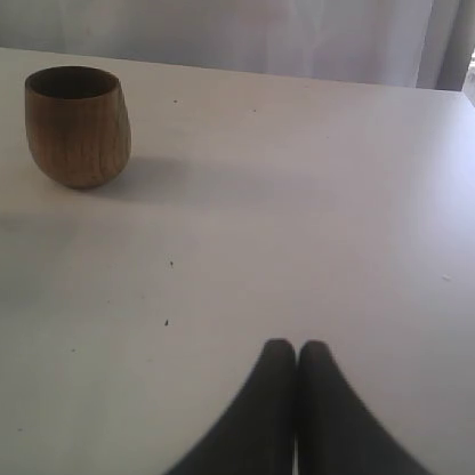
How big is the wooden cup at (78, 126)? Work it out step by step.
Real size ≈ 9.8 cm
Edge pixels: (78, 66), (78, 188)
Size in pixels = 188 - 66 = 122 px
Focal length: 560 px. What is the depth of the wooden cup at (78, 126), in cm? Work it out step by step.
Depth = focal length * real size / size in pixels = 560 * 9.8 / 122 = 45.0 cm
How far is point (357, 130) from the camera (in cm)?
61.4
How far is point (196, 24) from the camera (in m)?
0.713
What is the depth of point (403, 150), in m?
0.586
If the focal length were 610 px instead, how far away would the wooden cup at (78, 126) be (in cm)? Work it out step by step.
Depth = focal length * real size / size in pixels = 610 * 9.8 / 122 = 49.0 cm
